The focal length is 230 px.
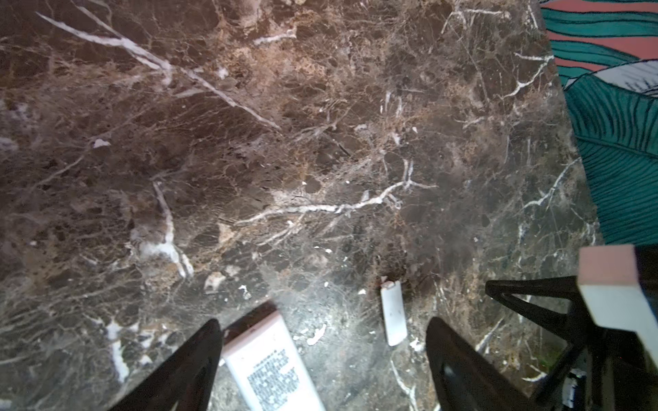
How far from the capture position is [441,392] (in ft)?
0.275

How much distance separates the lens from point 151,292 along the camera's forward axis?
168 mm

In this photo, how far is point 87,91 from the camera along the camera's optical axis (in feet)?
0.527

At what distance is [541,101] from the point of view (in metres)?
0.382

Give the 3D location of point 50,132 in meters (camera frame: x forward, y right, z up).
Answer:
(0.152, -0.180, 0.041)

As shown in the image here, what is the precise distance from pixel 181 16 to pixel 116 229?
0.535ft

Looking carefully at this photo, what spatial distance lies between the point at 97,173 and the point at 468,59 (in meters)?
0.425

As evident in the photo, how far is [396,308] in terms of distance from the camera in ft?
0.791

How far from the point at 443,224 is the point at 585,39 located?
45.6 centimetres

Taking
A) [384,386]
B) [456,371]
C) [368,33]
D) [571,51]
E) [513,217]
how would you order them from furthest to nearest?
[571,51] → [513,217] → [368,33] → [384,386] → [456,371]

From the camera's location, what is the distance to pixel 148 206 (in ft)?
0.558

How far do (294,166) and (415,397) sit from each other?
265mm

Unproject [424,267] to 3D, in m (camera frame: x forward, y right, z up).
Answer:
(0.266, 0.118, -0.074)

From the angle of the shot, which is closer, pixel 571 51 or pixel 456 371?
pixel 456 371

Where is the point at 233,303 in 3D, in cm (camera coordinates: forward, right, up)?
(18.9, -7.2, -8.1)

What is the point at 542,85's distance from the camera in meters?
0.386

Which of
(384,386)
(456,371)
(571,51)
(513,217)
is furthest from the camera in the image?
(571,51)

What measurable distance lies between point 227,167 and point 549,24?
0.640m

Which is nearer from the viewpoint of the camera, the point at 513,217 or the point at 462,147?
the point at 462,147

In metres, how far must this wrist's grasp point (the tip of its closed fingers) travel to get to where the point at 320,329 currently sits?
0.136

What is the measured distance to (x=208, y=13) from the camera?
0.637 ft

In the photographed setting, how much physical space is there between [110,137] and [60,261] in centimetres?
8.3

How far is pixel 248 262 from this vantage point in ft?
0.637

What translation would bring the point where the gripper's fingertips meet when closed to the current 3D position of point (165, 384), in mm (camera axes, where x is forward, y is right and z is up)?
(-31, -42, 3)

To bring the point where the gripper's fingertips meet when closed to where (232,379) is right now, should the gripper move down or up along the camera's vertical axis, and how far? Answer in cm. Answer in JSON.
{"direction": "down", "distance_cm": 8.6}

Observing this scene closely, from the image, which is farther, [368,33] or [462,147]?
[462,147]

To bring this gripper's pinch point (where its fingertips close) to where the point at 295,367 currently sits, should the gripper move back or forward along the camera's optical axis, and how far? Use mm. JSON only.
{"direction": "forward", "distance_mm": 93}
